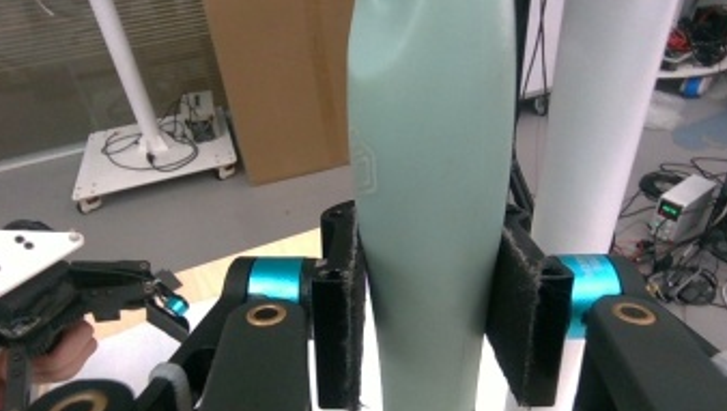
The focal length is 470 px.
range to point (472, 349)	0.098 meters
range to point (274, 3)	1.655 meters
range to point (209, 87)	2.399 meters
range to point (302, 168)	2.028 meters
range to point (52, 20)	2.087 meters
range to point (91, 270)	0.344 meters
